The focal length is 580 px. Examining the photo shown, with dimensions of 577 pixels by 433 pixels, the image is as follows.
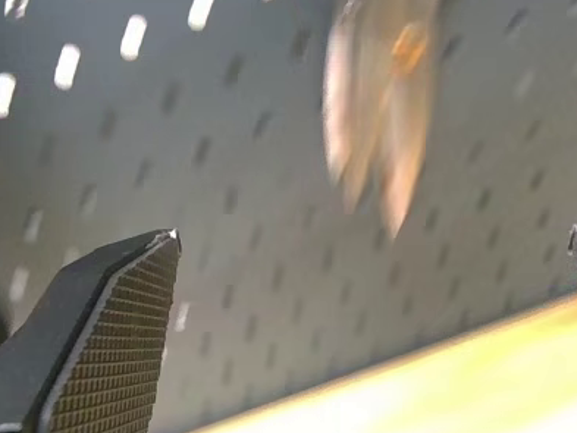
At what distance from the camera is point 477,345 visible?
292 mm

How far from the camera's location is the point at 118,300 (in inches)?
3.05

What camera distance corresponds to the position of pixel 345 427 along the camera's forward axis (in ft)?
0.960

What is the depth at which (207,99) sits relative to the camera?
0.194 meters

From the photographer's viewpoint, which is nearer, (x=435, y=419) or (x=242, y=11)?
(x=242, y=11)

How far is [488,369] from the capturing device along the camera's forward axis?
281 millimetres

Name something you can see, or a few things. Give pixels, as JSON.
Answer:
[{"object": "scissors", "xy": [375, 88]}]

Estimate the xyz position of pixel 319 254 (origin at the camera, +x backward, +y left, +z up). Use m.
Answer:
(-0.249, -0.013, -0.017)

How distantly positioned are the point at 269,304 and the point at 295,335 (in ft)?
0.085

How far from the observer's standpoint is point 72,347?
6.8cm

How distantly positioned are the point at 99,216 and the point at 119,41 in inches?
2.84

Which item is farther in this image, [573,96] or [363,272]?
[363,272]

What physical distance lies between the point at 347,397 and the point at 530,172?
151mm

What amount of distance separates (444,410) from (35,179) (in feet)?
0.677

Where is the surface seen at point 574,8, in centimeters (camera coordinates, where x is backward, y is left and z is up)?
(-18.5, -9.6, 7.0)

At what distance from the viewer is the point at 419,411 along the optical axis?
282 millimetres

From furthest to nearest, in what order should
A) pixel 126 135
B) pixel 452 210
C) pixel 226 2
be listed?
pixel 452 210
pixel 126 135
pixel 226 2

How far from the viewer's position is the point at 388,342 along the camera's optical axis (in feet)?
0.956
